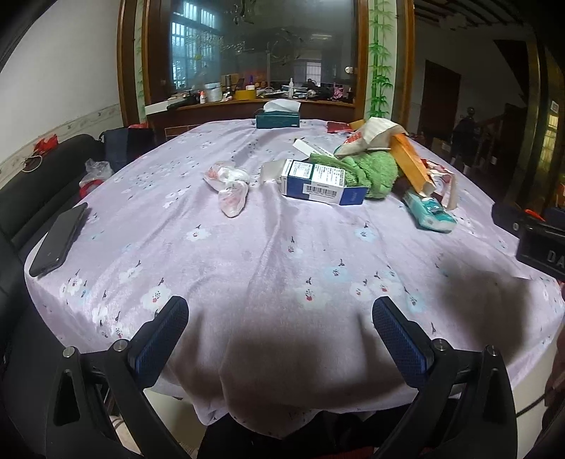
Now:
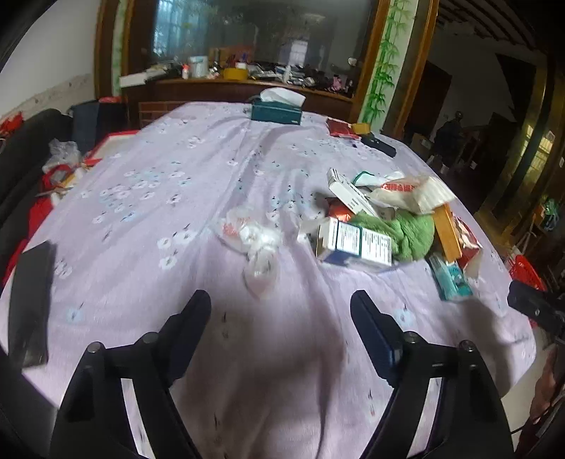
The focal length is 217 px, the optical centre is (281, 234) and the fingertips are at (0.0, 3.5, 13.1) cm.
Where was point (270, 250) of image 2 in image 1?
[239, 182]
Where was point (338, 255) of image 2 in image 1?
[294, 183]
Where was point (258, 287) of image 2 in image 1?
[226, 206]
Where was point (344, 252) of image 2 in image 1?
[296, 178]
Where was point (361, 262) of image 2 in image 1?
[315, 187]
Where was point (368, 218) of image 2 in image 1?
[322, 157]
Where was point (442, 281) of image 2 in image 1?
[415, 211]
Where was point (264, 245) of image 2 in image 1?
[235, 179]
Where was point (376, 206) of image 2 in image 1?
[337, 155]
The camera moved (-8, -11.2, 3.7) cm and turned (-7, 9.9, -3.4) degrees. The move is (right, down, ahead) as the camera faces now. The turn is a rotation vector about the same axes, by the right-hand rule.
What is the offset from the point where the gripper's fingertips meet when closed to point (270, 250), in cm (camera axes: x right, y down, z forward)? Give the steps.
Match in image 1: (239, 182)
Lens distortion: small
With the camera's turn undone = (239, 182) rotated by (7, -9.9, 3.4) degrees = (200, 146)
Parallax in y = 146 - 250 = -104 px
Pixels from centre = 146 - 234 = -88 px
Depth = (focal length * move down - pixels from centre * move ahead) / parallax = (217 * (-11.2) - (-88) * 3.7) / (-104) = (-2430.4 - (-325.6)) / (-104) = -2104.8 / (-104) = 20.2 cm
Right of the camera = (x - centre x) * depth / focal length = (270 - 281) * 20.2 / 217 = -1.0 cm
Down from the camera = (y - centre y) * depth / focal length = (250 - 234) * 20.2 / 217 = 1.5 cm
From the fingertips = (right, down, depth) - fingertips = (-1.0, 1.5, 20.2) - (0.0, 3.5, 13.1) = (-1.0, -2.0, 7.1) cm
Is that point where the fingertips would close? no
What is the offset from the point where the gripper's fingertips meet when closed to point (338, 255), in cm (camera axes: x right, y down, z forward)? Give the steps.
Match in image 1: (294, 183)
Lens distortion: small
With the camera's turn undone = (294, 183) rotated by (7, -9.9, 3.4) degrees = (260, 154)
Parallax in y = 154 - 255 = -101 px
Pixels from centre = 154 - 234 = -80 px
Depth = (focal length * move down - pixels from centre * move ahead) / parallax = (217 * (-11.2) - (-80) * 3.7) / (-101) = (-2430.4 - (-296)) / (-101) = -2134.4 / (-101) = 21.1 cm
Right of the camera ≈ 5.7 cm
Down from the camera ≈ 2.1 cm
From the fingertips = (right, down, depth) - fingertips = (5.7, 2.1, 21.1) - (0.0, 3.5, 13.1) = (5.7, -1.4, 8.0) cm
Is that point where the fingertips would close? no
